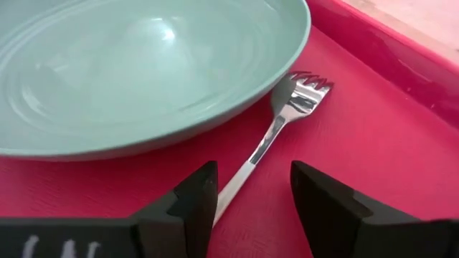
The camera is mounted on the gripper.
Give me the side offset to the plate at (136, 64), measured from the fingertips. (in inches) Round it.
3 in to the left.
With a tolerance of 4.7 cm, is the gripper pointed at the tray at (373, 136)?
No.
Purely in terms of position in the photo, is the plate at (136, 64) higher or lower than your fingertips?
Higher.
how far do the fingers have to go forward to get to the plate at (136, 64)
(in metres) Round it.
Approximately 0.07 m.
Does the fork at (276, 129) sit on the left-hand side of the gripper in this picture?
No.
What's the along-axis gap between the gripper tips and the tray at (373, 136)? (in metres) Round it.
Approximately 0.02 m.
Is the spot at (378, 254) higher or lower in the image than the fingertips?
Lower.
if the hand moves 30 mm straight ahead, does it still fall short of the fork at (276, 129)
No.
